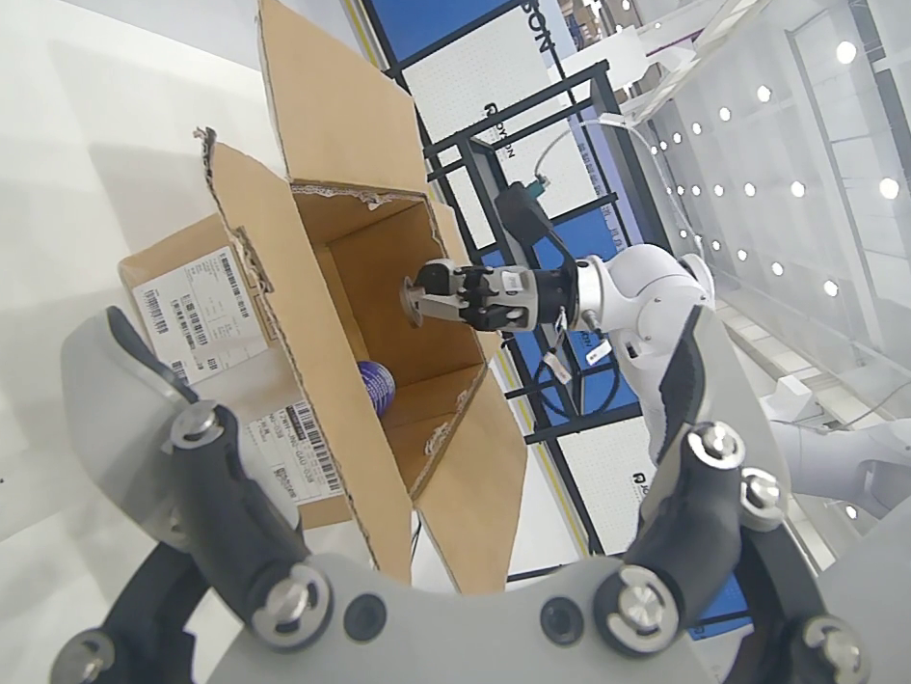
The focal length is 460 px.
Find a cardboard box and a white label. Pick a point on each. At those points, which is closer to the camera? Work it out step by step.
Cardboard box: at (442, 434), depth ≈ 40.8 cm
White label: at (199, 314), depth ≈ 31.7 cm
Compare the depths: 31.7 < 40.8
Answer: white label
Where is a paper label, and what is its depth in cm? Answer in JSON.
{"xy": [288, 438], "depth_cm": 30.9}
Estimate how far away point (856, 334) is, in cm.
504.3
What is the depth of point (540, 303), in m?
0.451
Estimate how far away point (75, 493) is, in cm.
25.7
